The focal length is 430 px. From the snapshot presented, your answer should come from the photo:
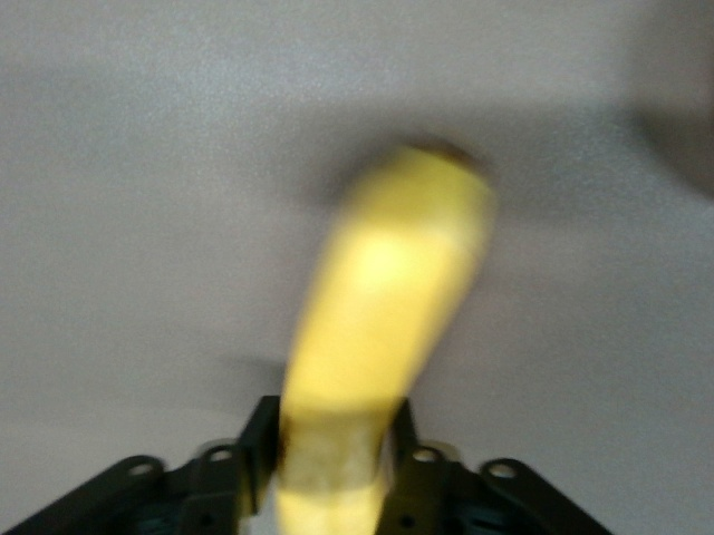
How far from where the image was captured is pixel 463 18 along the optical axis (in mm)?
126

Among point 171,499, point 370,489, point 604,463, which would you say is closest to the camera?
point 171,499

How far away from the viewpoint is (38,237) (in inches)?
6.40

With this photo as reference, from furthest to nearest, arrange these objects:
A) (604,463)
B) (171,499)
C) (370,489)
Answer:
1. (604,463)
2. (370,489)
3. (171,499)

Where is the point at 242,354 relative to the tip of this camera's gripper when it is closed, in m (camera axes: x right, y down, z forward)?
(-0.036, -0.030, 0.005)

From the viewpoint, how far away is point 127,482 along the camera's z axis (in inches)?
4.07

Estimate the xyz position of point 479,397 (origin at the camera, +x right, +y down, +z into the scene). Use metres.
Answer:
(0.045, 0.048, 0.164)

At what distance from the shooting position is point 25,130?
0.150 meters

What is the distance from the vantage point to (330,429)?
131mm

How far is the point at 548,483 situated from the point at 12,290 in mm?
201

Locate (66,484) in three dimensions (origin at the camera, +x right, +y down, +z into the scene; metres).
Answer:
(-0.138, 0.099, 0.201)

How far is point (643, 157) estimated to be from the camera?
5.23 inches

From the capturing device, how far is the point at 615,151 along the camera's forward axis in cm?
13.3

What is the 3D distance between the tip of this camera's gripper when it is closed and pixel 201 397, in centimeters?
5.8

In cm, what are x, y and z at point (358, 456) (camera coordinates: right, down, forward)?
(-0.1, 5.7, 13.4)

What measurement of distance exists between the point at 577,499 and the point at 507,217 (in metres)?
0.121

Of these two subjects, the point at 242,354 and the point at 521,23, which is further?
the point at 242,354

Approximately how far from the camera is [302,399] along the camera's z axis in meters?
0.132

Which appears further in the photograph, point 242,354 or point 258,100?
point 242,354

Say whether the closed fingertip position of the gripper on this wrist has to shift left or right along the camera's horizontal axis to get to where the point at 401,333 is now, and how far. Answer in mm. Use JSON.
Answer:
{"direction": "right", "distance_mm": 22}

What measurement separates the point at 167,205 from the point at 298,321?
63mm

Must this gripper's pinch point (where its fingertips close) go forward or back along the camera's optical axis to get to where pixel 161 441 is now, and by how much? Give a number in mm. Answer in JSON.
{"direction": "forward", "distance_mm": 23}

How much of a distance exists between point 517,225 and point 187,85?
0.117 m

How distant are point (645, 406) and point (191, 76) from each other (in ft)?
0.645

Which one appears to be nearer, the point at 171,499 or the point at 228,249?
the point at 171,499

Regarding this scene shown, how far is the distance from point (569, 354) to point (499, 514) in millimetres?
74

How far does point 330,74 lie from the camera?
0.443 ft
